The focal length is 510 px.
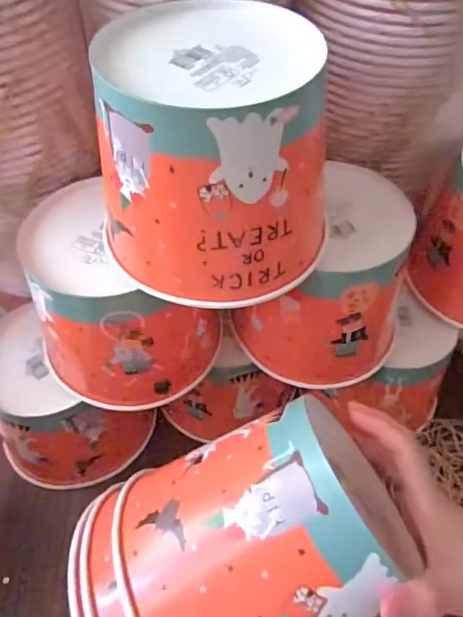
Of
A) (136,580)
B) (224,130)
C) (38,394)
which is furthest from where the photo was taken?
(38,394)

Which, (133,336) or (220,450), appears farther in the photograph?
(133,336)

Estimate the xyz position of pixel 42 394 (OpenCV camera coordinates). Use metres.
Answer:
(-0.168, 0.076, 0.465)

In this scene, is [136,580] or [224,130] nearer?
[224,130]

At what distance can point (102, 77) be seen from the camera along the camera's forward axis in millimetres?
265

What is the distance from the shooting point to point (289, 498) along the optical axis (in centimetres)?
27.5

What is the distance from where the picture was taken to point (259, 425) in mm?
324

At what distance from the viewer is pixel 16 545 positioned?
1.690ft

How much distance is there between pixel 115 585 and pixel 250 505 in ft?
0.29

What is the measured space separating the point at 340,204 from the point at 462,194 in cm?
11.2

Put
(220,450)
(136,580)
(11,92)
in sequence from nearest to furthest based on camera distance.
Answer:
1. (136,580)
2. (220,450)
3. (11,92)

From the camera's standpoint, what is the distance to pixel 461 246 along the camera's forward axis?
1.479 feet

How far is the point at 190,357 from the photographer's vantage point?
436mm

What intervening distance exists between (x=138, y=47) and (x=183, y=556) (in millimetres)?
289

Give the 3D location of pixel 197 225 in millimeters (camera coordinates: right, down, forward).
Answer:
(-19, -48, 295)

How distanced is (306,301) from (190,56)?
18.6 centimetres

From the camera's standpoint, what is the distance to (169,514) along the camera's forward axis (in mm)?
305

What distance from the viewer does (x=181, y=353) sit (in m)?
0.42

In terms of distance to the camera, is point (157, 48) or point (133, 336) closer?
point (157, 48)

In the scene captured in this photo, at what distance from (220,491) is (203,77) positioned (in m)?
0.23

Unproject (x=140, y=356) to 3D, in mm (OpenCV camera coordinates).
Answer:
(-71, 37, 402)

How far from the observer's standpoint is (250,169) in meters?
0.27
